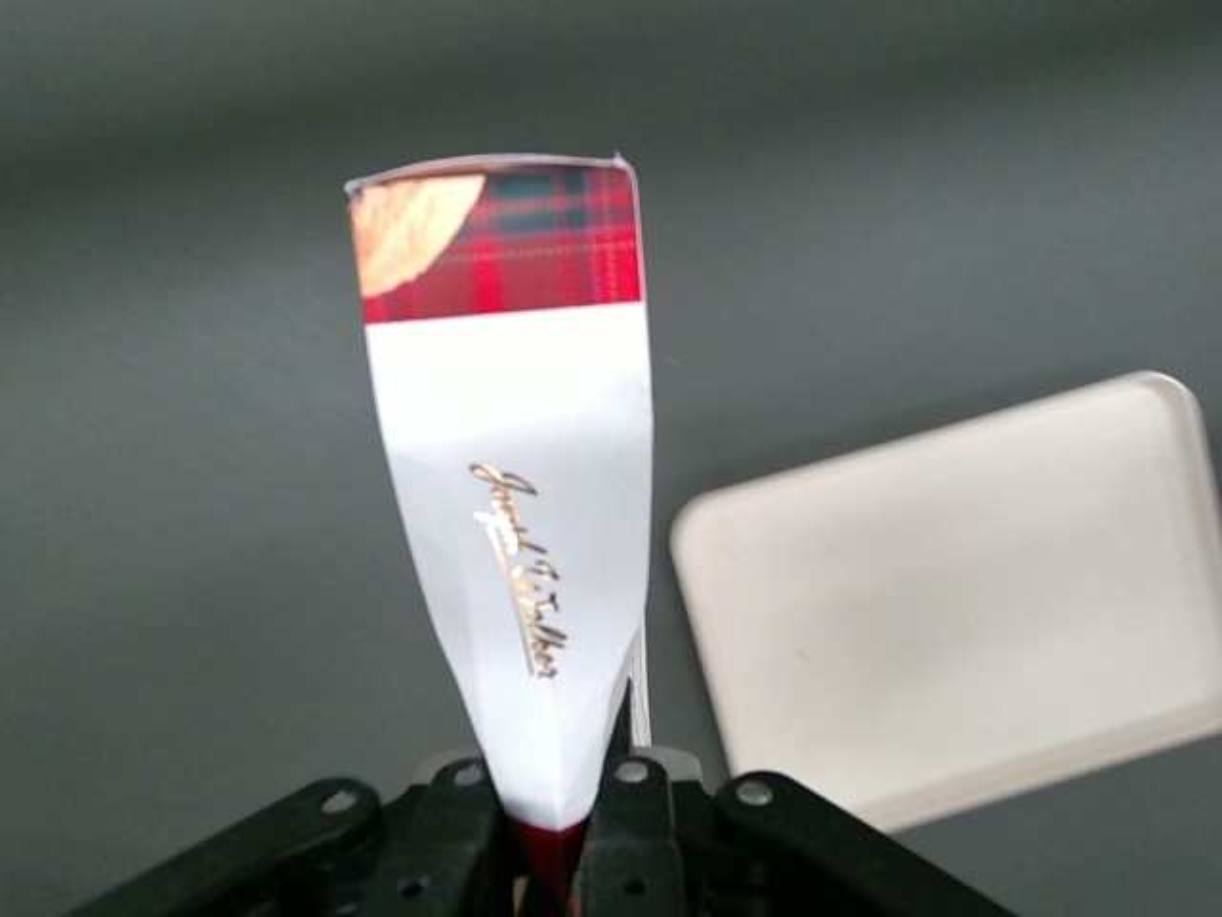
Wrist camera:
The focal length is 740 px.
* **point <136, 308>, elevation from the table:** 0 cm
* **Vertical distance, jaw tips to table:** 34 cm
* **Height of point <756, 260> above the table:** 0 cm
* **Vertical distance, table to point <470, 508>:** 38 cm
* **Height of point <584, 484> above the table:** 38 cm
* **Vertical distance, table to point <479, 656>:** 38 cm
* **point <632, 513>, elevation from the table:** 38 cm
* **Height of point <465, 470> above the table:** 38 cm
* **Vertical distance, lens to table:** 50 cm
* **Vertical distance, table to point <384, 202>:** 39 cm
